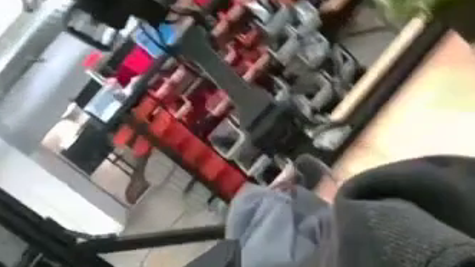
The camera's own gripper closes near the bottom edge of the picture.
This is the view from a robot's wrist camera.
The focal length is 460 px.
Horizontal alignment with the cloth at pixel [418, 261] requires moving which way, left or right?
Right.
